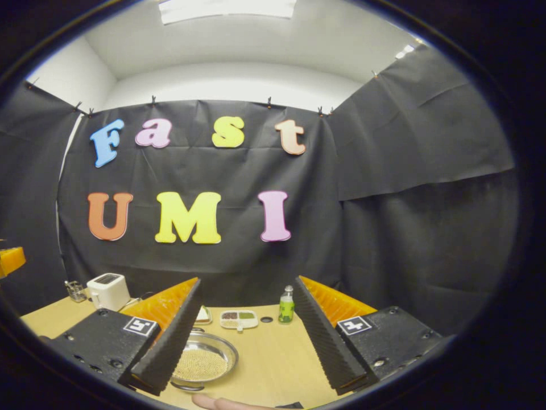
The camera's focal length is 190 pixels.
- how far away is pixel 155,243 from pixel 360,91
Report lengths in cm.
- 158.9 cm
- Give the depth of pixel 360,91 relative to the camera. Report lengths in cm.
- 83.4 cm
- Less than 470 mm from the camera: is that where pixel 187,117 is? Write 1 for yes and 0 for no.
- 0
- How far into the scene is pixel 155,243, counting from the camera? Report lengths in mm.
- 825 mm
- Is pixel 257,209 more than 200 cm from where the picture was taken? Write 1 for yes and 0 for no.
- 0
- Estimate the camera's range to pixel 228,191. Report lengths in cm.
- 99.1 cm
